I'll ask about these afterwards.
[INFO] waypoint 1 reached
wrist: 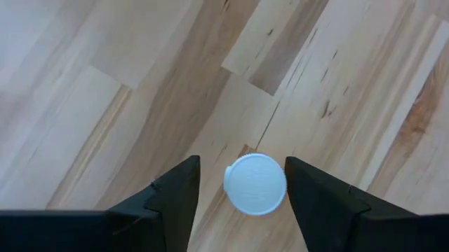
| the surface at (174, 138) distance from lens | 18 centimetres |
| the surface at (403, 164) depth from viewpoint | 17 centimetres |
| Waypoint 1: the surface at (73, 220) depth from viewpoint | 3 centimetres |
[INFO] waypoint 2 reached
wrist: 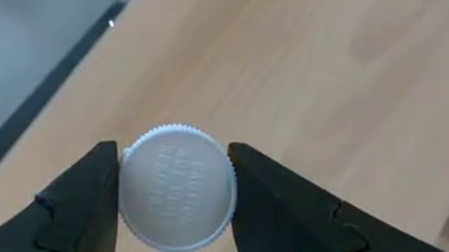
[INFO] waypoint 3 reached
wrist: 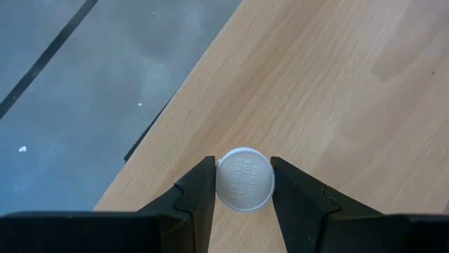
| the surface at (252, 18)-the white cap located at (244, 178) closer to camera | the white cap located at (244, 178) |
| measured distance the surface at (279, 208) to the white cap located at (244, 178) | 2 centimetres |
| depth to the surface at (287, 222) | 8 centimetres |
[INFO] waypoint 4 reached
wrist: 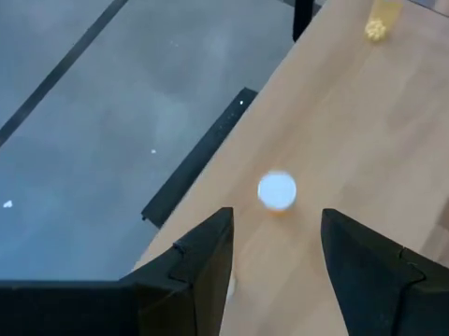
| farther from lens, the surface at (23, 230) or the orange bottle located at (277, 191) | the surface at (23, 230) |
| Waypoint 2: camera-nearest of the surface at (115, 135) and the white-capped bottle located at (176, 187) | the white-capped bottle located at (176, 187) |
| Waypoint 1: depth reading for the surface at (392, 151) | 17 centimetres |
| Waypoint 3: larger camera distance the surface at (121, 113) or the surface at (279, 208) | the surface at (121, 113) |
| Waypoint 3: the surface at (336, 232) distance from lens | 6 centimetres |
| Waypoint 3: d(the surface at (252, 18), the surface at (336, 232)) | 17 centimetres |
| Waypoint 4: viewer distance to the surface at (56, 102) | 163 centimetres |
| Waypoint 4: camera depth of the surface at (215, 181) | 28 centimetres |
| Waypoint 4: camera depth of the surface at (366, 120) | 27 centimetres |
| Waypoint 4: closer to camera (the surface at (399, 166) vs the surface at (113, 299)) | the surface at (113, 299) |
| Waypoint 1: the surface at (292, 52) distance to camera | 18 centimetres |
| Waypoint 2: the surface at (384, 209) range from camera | 24 centimetres |
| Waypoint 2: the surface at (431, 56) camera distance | 27 centimetres |
